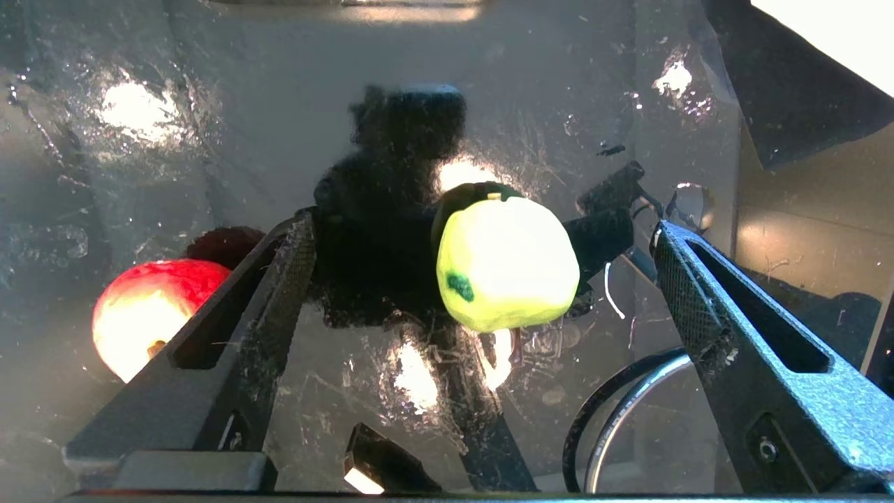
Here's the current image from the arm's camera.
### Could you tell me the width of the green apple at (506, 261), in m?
0.032 m.

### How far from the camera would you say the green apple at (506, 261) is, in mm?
98 mm.

